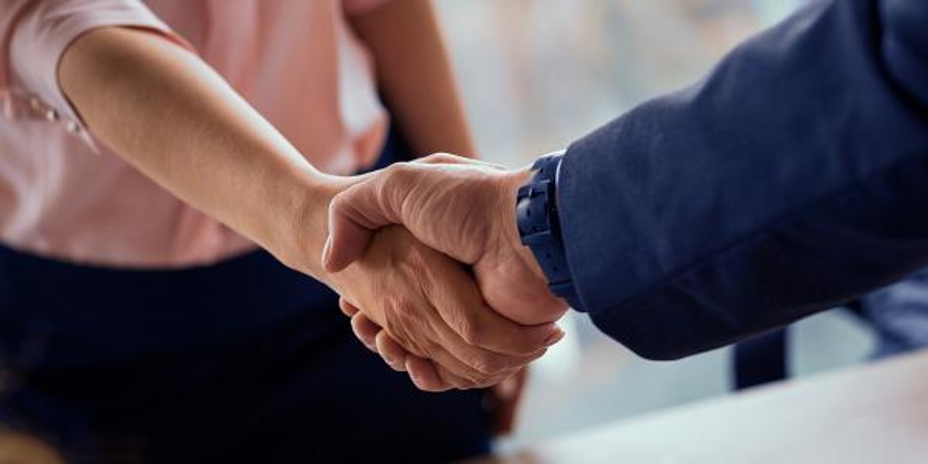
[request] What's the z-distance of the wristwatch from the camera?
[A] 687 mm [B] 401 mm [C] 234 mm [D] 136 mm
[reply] [A]
